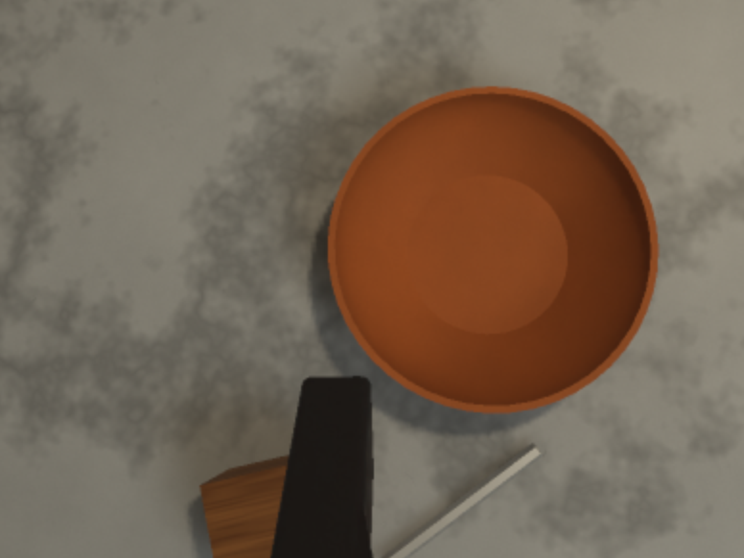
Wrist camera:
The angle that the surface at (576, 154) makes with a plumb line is 39 deg.
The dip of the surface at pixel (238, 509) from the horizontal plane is 0 deg.
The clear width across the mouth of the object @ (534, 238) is 11.4 cm.
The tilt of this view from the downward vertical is 7 deg.
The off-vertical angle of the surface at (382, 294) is 47 deg.
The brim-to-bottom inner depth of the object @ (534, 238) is 3.0 cm.
